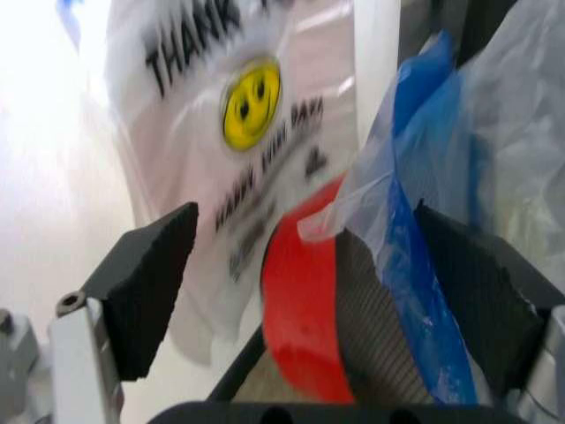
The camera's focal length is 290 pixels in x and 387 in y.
1. nearer the camera? point 339,39 or point 264,367
point 339,39
2. Is point 327,30 nearer to the point the photo was taken from than point 112,188?
nope
3. Estimate the camera's range to point 236,192.
0.341 meters
4. Estimate the camera's range to point 177,173.
0.276 meters
5. What's the distance between point 327,30 and point 339,39?
0.020 meters
6. Let me check the distance from point 264,367 to point 17,221.
0.424 meters
7. I'd like the distance from the camera to point 17,221.
0.240 meters
8. Estimate the true distance between point 112,188 and point 177,173.
0.073 meters
